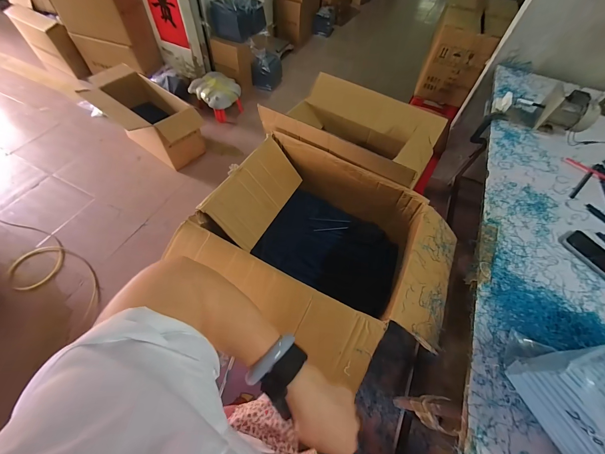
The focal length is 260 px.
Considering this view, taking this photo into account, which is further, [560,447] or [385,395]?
[385,395]

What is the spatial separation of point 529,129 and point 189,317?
1.282m

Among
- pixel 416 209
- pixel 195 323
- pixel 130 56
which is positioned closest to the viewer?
pixel 195 323

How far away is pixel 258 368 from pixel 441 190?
1824 millimetres

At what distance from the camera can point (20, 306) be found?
134.7 cm

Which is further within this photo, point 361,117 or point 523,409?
point 361,117

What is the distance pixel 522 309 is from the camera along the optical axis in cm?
59.8

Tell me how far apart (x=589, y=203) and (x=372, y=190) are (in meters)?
0.655

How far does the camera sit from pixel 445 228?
2.440 ft

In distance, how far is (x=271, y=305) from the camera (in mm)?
591

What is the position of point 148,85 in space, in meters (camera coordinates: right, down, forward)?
(-1.025, -0.940, 1.759)

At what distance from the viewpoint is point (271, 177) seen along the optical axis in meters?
0.864

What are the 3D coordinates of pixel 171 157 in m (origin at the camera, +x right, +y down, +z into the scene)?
(-0.855, -0.457, 1.727)

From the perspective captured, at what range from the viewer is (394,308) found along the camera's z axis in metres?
0.582

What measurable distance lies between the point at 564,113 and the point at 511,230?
1.805 feet

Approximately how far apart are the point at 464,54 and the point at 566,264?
1209 mm

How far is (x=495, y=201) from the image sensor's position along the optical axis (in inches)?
31.31

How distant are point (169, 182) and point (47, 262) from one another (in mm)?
794

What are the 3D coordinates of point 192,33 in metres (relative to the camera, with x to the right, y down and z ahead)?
(-0.812, -1.427, 1.950)

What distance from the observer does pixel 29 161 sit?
1758 millimetres

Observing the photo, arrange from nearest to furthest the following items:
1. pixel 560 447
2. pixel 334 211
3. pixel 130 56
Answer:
pixel 560 447, pixel 334 211, pixel 130 56

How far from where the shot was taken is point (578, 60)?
114.4 centimetres

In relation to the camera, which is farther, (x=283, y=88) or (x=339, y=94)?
(x=283, y=88)
